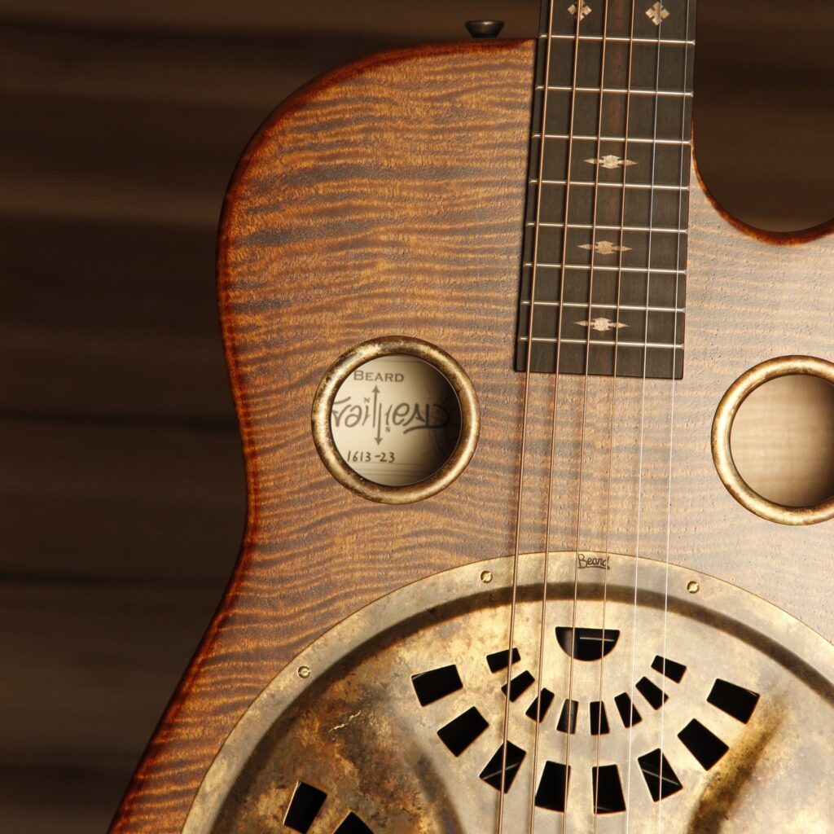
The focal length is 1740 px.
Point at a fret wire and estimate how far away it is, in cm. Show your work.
Location: (610, 307)
Opposite edges: (521, 302), (685, 310)
Size in the image = sqrt((685 - 521)^2 + (310 - 302)^2) = 164 px
Real size: about 5.8 cm
Depth = focal length * real size / size in the image = 1740 * 5.8 / 164 = 61.5 cm
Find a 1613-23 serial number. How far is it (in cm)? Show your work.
Location: (370, 457)
Opposite edges: (344, 456), (395, 458)
Size in the image = sqrt((395 - 344)^2 + (458 - 456)^2) = 51 px
Real size: about 1.8 cm
Depth = focal length * real size / size in the image = 1740 * 1.8 / 51 = 61.4 cm
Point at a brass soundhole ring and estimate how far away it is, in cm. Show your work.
Location: (454, 383)
Opposite edges: (313, 400), (477, 438)
Size in the image = sqrt((477 - 313)^2 + (438 - 400)^2) = 168 px
Real size: about 5.9 cm
Depth = focal length * real size / size in the image = 1740 * 5.9 / 168 = 61.1 cm
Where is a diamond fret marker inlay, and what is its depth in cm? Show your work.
Location: (611, 162)
Opposite edges: (585, 161), (636, 164)
Size in the image = sqrt((636 - 585)^2 + (164 - 161)^2) = 51 px
Real size: about 1.8 cm
Depth = focal length * real size / size in the image = 1740 * 1.8 / 51 = 61.4 cm
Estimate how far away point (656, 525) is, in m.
0.605
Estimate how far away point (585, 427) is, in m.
0.607
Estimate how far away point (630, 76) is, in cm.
62.2
